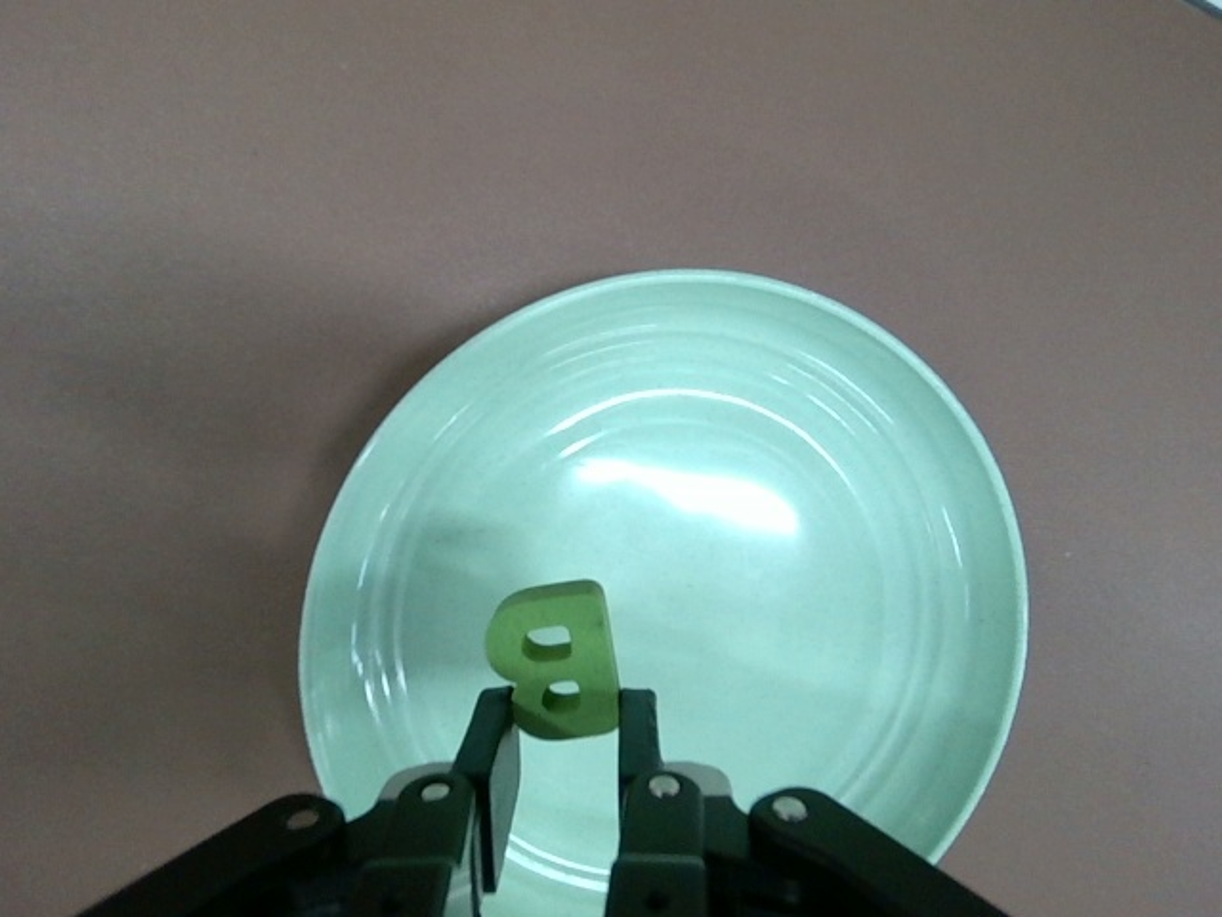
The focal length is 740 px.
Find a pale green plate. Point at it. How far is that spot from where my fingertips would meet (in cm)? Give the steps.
Where the fingertips would meet: pixel (567, 730), depth ≈ 16.4 cm
Pale green plate: pixel (711, 444), depth ≈ 20.7 cm
Ahead = object depth − fingertip depth = 20.7 − 16.4 = 4.3 cm
Right of the fingertips ≈ 3.8 cm
Down from the fingertips ≈ -6.5 cm
Straight-line distance = √(ahead² + right² + down²) = √(4.3² + 3.8² + (-6.5)²) = 8.7 cm
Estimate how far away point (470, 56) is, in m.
0.195
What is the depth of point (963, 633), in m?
0.215
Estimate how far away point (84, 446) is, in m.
0.186
